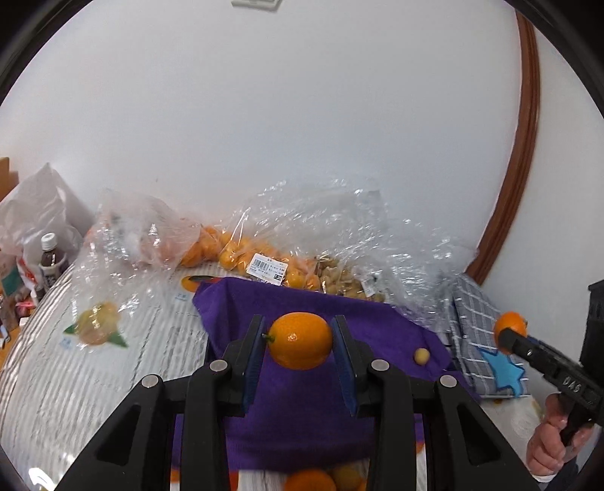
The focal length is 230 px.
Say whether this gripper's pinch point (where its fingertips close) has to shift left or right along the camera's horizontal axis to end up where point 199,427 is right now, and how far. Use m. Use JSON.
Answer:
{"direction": "left", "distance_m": 0.026}

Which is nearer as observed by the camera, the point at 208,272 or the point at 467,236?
the point at 208,272

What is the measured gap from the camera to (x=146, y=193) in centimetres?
37.0

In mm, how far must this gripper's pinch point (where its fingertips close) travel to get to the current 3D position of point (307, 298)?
185

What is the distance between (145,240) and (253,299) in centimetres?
16.3

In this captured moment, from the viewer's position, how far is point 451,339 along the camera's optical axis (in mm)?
352

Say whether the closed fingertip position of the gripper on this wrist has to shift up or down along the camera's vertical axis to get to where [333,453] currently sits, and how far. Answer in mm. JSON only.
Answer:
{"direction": "down", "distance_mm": 116}

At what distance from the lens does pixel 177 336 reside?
22.5 centimetres

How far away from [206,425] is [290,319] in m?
0.069

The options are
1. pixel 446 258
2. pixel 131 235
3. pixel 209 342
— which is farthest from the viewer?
pixel 446 258

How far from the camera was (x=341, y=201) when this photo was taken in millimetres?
404

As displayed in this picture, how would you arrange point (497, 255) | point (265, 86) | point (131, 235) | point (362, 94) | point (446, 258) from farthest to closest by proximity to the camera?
1. point (497, 255)
2. point (362, 94)
3. point (265, 86)
4. point (446, 258)
5. point (131, 235)

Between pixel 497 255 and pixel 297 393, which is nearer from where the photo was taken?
pixel 297 393

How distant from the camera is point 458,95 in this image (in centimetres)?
34.8

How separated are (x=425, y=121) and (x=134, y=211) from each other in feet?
1.872

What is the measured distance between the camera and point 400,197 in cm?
46.7

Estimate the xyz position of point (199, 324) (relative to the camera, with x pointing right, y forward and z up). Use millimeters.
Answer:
(-117, 252, -74)

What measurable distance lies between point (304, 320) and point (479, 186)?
26.44 inches

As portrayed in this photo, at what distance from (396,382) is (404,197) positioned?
1.602 feet

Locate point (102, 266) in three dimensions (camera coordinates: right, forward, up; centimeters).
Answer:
(-23.2, 20.3, -0.5)

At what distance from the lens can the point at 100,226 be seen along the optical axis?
22.0 centimetres

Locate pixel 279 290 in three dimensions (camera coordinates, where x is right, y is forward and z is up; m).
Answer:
(-0.025, 0.303, -0.037)

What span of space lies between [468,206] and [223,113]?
637 mm

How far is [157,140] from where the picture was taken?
1.070 feet

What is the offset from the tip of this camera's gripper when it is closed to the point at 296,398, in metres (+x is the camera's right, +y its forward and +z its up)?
(-0.001, 0.073, -0.101)

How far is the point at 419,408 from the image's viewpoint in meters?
0.061

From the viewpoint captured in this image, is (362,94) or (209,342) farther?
(362,94)
